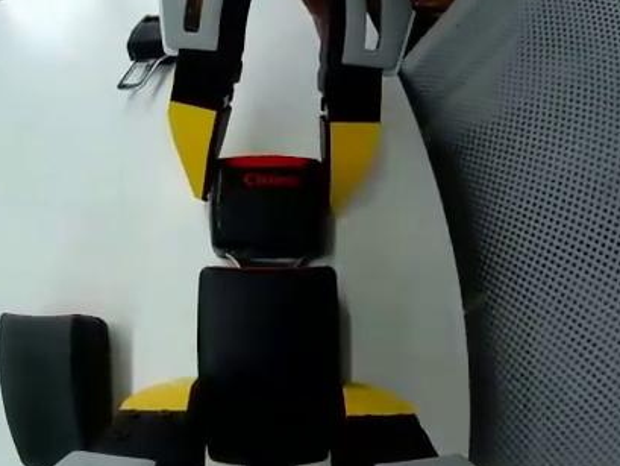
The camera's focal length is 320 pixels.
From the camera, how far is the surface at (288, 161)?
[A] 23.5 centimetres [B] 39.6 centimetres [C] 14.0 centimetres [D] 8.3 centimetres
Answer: C
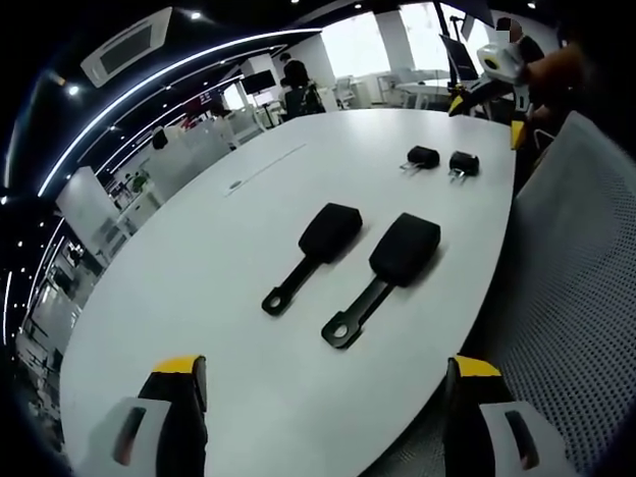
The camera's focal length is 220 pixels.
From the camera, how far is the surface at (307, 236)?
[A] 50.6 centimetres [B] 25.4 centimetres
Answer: B
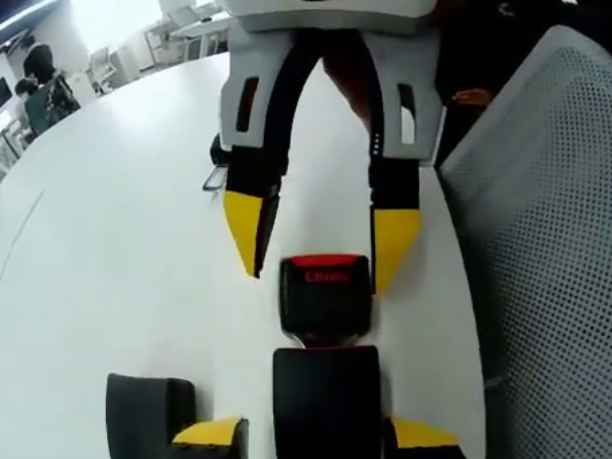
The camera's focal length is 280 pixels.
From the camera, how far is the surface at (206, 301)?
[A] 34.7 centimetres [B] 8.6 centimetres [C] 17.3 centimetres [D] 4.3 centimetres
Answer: C
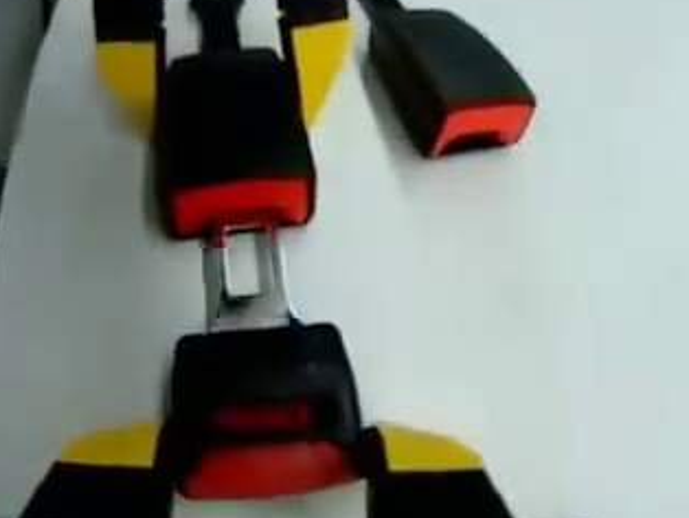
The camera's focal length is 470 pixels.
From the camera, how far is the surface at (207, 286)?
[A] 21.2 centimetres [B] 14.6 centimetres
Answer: B
